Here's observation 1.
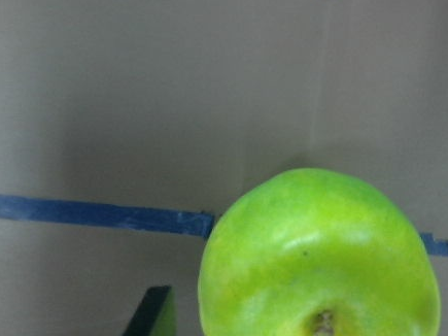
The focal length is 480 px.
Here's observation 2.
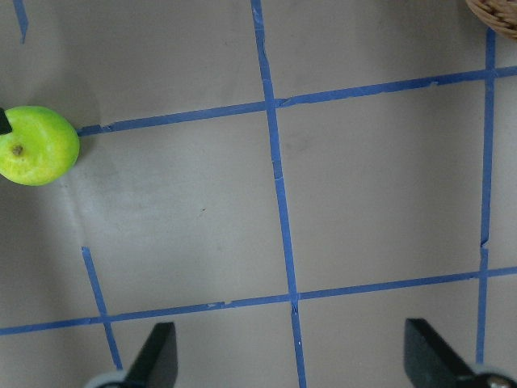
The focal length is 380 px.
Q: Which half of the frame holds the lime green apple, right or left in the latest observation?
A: Left.
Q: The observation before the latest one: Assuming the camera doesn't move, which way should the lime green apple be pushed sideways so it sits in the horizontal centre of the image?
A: Left.
